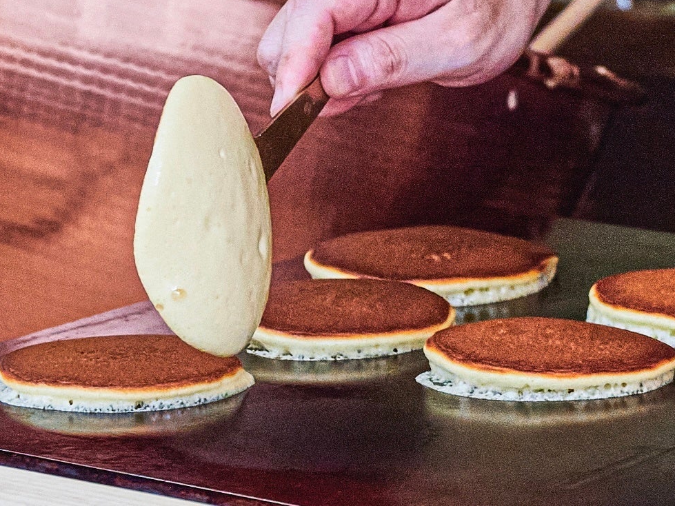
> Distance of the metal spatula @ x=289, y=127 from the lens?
About 27.7 in.
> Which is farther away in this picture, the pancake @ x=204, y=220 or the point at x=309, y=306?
The point at x=309, y=306.
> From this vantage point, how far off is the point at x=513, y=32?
About 32.0 in.
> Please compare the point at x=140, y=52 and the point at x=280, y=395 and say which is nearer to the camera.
The point at x=280, y=395.
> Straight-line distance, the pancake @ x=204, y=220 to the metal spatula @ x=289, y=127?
About 2.7 in.
